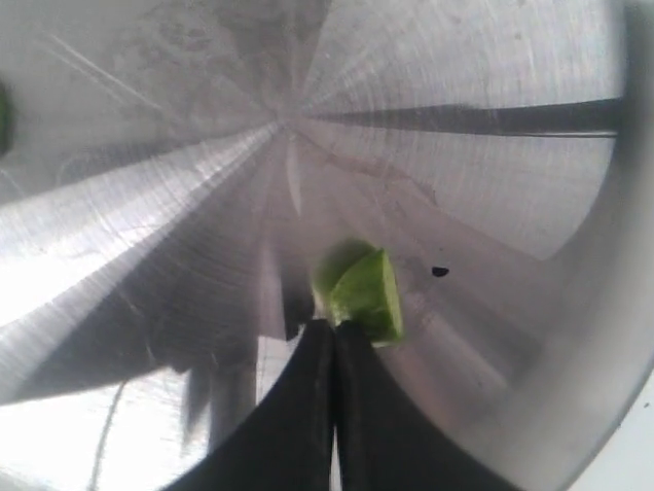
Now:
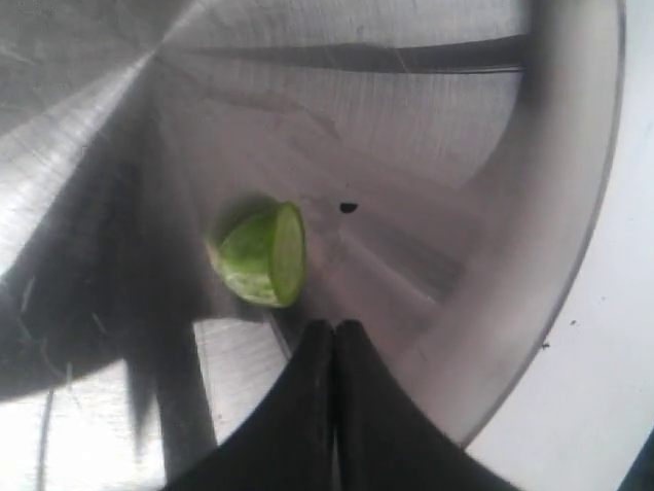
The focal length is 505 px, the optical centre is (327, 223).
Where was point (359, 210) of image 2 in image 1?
[449, 275]
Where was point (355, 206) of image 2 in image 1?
[446, 271]
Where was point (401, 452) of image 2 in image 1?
on the gripper
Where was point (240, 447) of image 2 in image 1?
on the gripper
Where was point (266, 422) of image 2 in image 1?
on the gripper
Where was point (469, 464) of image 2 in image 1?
on the gripper
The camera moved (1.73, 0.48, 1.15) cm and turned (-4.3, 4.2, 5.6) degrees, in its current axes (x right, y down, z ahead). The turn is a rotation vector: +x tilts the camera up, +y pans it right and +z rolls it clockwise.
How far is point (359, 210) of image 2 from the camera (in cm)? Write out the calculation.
Same point in image 1: (449, 275)
Lens distortion: small
Corrected for the turn = (449, 275) rotated by (4.3, -4.2, -5.6) degrees = (413, 226)
Disparity in x = 413 − 359 = 54 px
Pixels from centre = 413 − 327 = 86 px
Depth = (focal length × move right − pixels from centre × move ahead) ÷ disparity = (505 × 1.73 − 86 × 1.15) ÷ 54 = (873.65 − 98.9) ÷ 54 = 774.75 ÷ 54 = 14.3 cm
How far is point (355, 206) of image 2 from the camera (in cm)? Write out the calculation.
Same point in image 1: (446, 271)
Lens distortion: small
Corrected for the turn = (446, 271) rotated by (4.3, -4.2, -5.6) degrees = (409, 223)
Disparity in x = 409 − 355 = 54 px
Pixels from centre = 409 − 327 = 82 px
Depth = (focal length × move right − pixels from centre × move ahead) ÷ disparity = (505 × 1.73 − 82 × 1.15) ÷ 54 = (873.65 − 94.3) ÷ 54 = 779.35 ÷ 54 = 14.4 cm
